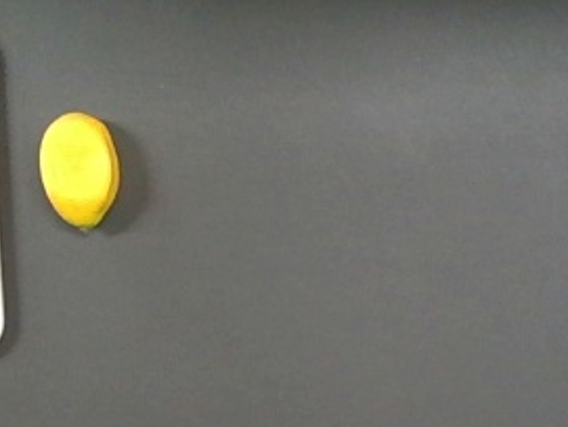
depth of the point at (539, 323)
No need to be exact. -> 629 mm
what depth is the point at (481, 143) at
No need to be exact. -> 630 mm
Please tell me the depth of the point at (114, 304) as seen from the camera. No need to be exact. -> 641 mm
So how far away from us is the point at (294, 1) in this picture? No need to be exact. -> 636 mm
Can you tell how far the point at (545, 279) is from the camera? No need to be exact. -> 629 mm
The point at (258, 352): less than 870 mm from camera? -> yes
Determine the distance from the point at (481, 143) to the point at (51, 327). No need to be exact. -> 368 mm
